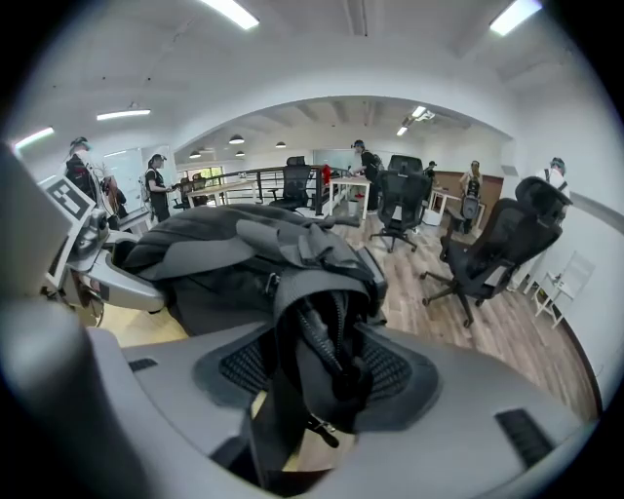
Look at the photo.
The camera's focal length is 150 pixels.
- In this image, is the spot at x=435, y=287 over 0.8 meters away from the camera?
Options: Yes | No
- Yes
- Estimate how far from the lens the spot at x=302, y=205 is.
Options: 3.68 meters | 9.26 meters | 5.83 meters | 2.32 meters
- 2.32 meters
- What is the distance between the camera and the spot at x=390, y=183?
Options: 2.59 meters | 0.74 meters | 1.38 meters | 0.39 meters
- 1.38 meters
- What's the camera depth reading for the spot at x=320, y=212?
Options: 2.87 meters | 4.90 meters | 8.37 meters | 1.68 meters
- 2.87 meters
